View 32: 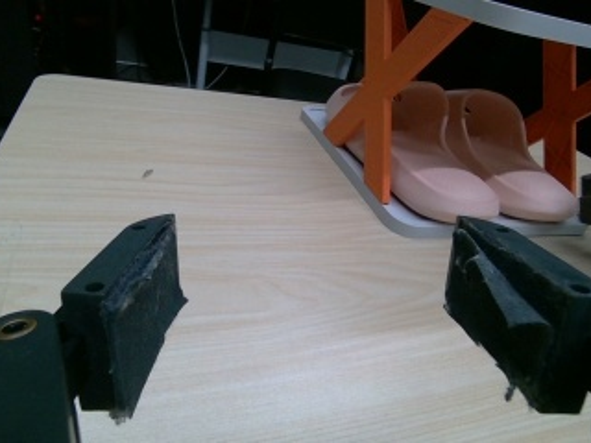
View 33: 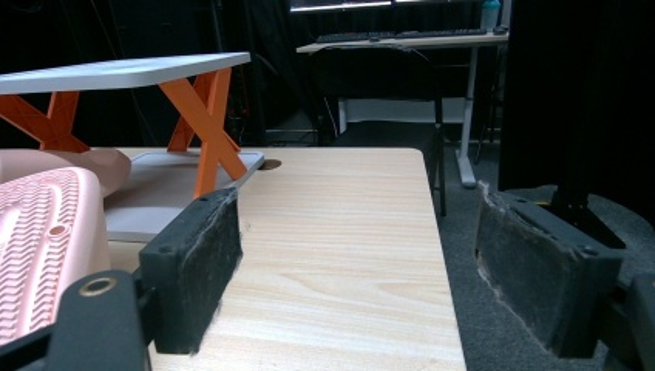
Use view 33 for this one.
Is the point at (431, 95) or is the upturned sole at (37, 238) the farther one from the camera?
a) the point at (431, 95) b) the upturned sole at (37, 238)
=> a
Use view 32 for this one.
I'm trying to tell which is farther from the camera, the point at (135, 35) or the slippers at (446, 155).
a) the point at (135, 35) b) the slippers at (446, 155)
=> a
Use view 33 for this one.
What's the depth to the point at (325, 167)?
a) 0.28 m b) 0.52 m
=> b
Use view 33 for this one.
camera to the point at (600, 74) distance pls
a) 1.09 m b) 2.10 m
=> a
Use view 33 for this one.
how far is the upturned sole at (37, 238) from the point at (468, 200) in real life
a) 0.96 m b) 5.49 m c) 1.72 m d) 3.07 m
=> c
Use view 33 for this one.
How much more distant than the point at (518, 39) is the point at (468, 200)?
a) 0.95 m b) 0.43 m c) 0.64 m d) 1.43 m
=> b
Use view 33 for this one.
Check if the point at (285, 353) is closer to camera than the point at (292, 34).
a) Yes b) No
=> a
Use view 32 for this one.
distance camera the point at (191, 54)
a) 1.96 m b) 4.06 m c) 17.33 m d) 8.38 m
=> a
